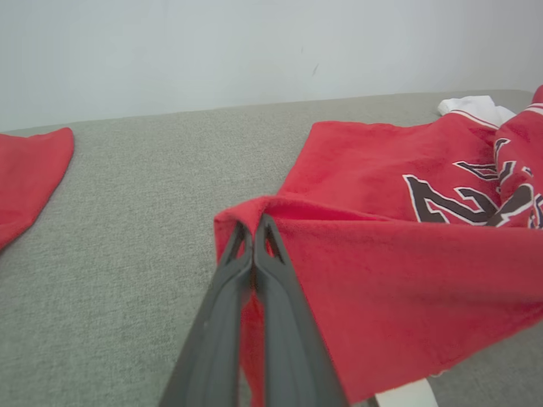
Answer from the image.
Quick one: depth of pixel <385, 137>? Answer in a sentence. The distance from the camera to pixel <385, 137> is 276 mm.
cloth visible? yes
Report the depth value at pixel <542, 69>. Answer in a sentence. From the viewpoint of this photo, pixel <542, 69> is 730 mm away.
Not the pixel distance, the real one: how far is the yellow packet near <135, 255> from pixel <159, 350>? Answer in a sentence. I can't spot any yellow packet.
